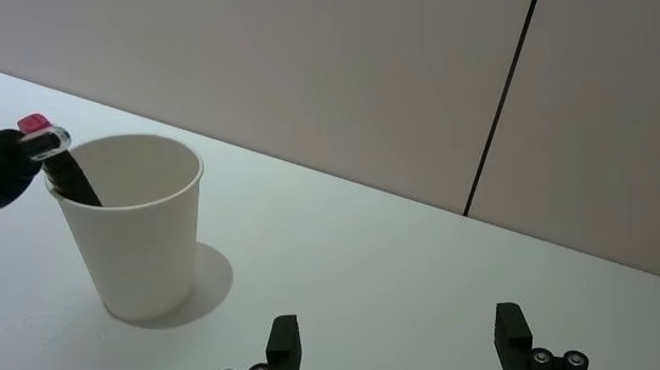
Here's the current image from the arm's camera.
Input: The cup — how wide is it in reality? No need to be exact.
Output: approximately 8 centimeters
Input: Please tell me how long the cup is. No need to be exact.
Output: approximately 13 centimeters
